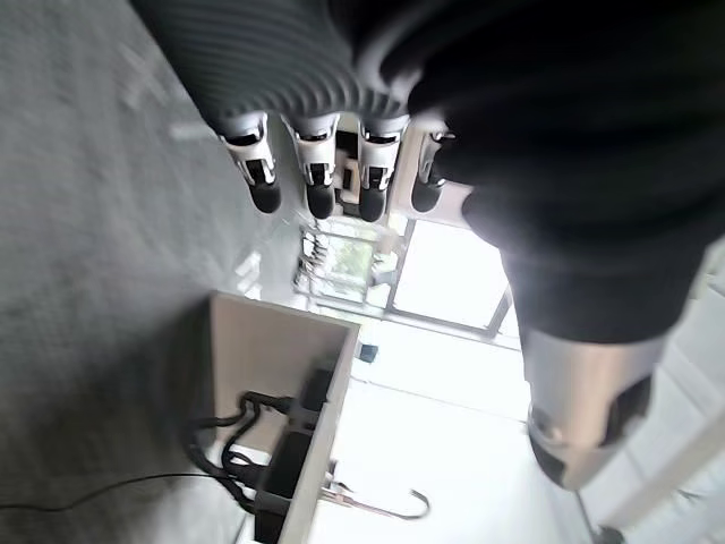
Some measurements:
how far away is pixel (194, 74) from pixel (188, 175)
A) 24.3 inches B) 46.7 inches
B)
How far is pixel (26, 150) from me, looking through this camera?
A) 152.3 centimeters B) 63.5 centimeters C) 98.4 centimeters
B)
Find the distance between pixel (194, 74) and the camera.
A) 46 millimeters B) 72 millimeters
B)
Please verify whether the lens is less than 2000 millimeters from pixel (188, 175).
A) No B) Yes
B)
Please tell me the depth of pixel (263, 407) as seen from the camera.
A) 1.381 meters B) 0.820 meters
A)
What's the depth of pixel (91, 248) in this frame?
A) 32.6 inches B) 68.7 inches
A)
